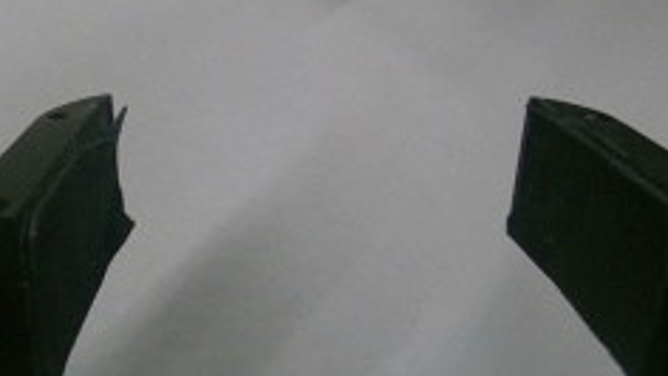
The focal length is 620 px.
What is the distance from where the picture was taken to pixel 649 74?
203mm

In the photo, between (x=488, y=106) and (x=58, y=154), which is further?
(x=488, y=106)

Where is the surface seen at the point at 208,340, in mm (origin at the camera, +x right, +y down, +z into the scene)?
(-28, 33, 135)

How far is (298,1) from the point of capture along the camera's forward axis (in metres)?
0.187

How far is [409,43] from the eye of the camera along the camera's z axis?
0.188 m

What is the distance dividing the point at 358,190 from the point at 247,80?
44 mm

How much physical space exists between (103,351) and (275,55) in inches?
3.65

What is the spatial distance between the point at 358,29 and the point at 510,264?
80 millimetres

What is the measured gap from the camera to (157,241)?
14.3 centimetres

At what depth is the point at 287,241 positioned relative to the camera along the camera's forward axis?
150 mm

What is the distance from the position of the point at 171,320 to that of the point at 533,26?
0.475ft

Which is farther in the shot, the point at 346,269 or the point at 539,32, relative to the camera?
the point at 539,32

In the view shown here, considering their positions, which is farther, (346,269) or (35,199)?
(346,269)

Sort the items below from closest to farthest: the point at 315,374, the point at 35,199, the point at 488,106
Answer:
the point at 35,199 → the point at 315,374 → the point at 488,106

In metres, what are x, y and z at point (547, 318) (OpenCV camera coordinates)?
(0.049, 0.030, 0.155)

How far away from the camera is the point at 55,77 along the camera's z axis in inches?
6.15

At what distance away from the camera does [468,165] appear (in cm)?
17.1

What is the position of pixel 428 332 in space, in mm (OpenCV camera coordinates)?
(21, 32, 147)

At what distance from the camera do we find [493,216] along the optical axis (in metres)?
0.166

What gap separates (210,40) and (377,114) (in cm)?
5.2

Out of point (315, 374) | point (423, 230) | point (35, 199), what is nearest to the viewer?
point (35, 199)

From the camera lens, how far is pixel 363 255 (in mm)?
152

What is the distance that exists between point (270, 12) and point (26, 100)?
0.075 m
